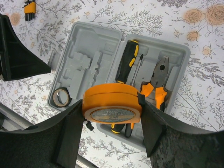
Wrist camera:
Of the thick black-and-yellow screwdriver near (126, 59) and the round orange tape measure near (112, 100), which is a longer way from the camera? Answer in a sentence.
Of the thick black-and-yellow screwdriver near (126, 59) and the round orange tape measure near (112, 100), the one sitting further away is the thick black-and-yellow screwdriver.
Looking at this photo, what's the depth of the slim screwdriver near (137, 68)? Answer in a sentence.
The distance from the camera to the slim screwdriver near (137, 68) is 260 millimetres.
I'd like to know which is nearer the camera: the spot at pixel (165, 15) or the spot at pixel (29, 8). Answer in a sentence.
Comparing the spot at pixel (165, 15) and the spot at pixel (29, 8), the smaller distance from the camera belongs to the spot at pixel (165, 15).
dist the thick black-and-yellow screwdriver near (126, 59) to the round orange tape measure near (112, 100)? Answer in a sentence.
The distance of the thick black-and-yellow screwdriver near (126, 59) from the round orange tape measure near (112, 100) is about 163 millimetres.
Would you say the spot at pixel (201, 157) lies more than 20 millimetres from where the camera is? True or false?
true
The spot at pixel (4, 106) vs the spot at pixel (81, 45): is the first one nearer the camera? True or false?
false
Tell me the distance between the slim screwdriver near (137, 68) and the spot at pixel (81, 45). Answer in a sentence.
distance from the slim screwdriver near (137, 68) to the spot at pixel (81, 45) is roughly 147 millimetres
